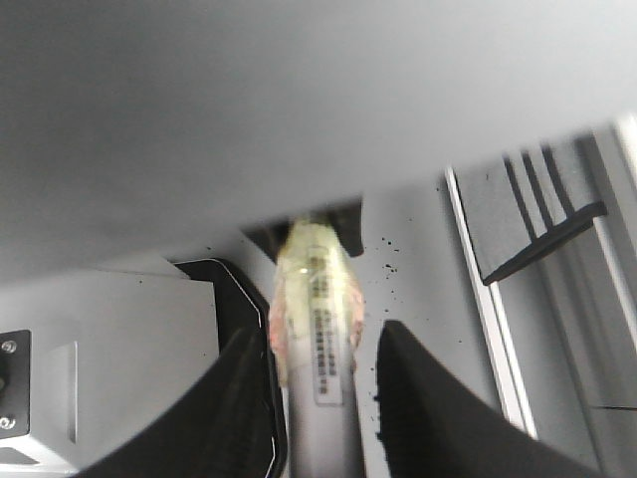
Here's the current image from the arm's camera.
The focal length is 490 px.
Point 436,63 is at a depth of 6.0 cm.
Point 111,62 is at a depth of 5.3 cm.
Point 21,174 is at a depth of 6.6 cm.
